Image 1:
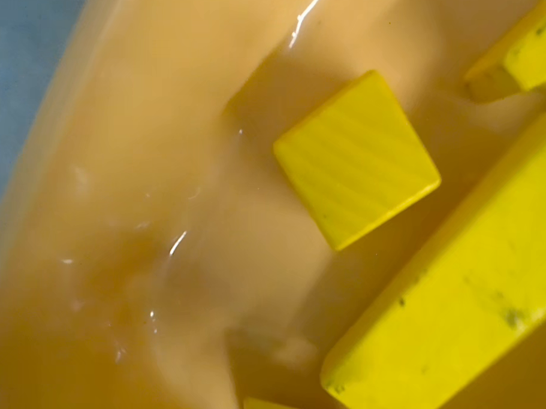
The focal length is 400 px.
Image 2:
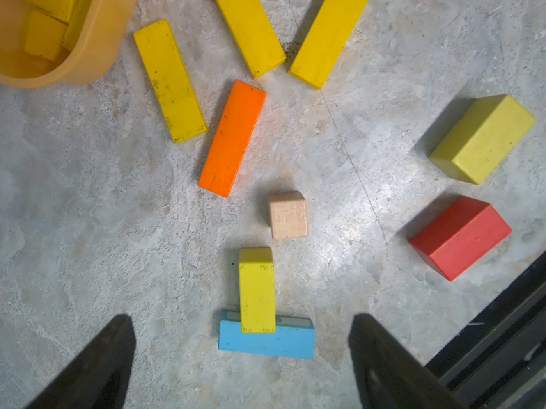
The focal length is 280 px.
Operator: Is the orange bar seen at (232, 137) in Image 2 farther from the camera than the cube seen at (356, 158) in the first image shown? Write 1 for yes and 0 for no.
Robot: 1
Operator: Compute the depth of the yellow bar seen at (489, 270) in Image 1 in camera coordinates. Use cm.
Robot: approx. 10.2 cm
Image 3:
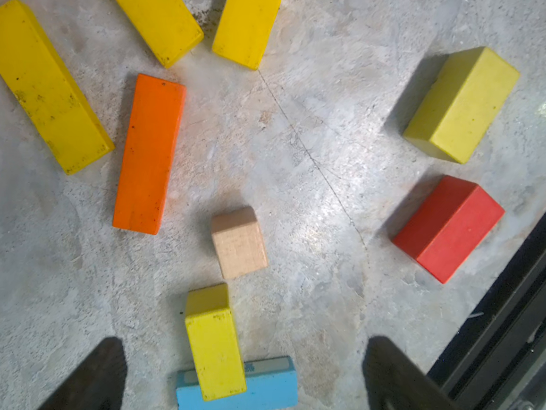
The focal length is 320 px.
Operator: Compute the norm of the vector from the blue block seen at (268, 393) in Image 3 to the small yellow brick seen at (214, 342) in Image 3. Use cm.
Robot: approx. 6.5 cm
